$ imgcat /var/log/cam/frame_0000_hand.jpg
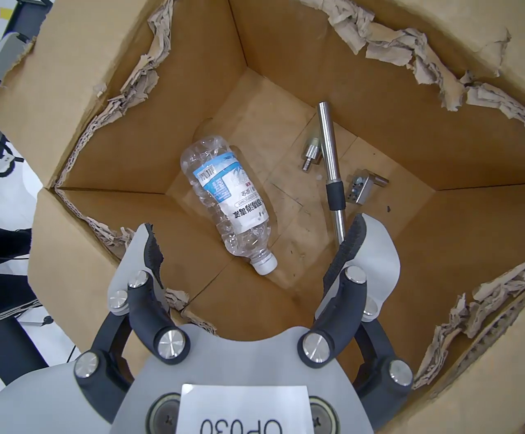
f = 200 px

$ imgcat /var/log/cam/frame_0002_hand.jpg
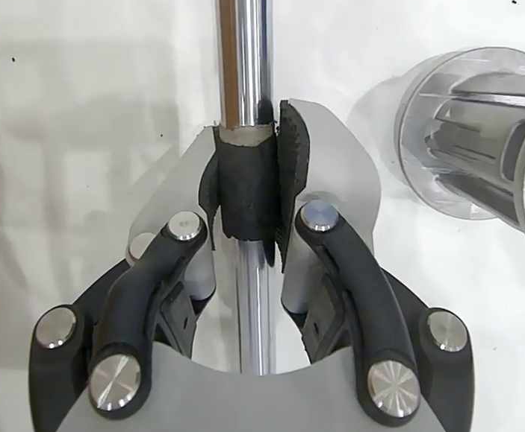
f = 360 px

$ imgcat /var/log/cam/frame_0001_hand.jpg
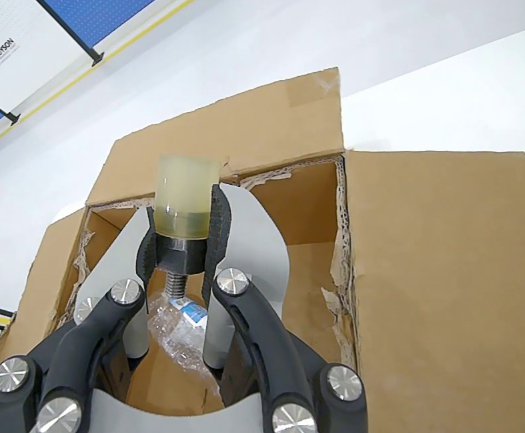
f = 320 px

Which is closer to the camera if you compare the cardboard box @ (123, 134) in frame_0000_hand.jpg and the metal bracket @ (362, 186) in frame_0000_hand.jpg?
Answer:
The cardboard box
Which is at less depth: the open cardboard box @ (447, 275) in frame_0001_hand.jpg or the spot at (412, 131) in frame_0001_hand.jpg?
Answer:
The open cardboard box @ (447, 275) in frame_0001_hand.jpg
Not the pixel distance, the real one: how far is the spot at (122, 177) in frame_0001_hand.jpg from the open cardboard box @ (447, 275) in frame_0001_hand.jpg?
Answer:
332 millimeters
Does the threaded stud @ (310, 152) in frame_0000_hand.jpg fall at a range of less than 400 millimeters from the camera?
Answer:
Yes
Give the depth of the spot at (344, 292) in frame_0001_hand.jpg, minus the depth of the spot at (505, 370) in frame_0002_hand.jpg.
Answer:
78 millimeters
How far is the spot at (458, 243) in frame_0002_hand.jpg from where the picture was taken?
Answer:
134 millimeters
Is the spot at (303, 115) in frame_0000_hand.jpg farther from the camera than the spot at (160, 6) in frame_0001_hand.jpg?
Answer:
No
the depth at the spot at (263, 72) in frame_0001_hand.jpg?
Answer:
1695 millimeters
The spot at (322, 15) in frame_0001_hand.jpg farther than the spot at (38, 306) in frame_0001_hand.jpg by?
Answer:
1371 millimeters
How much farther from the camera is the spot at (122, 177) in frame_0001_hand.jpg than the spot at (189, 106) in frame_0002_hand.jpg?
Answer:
248 millimeters
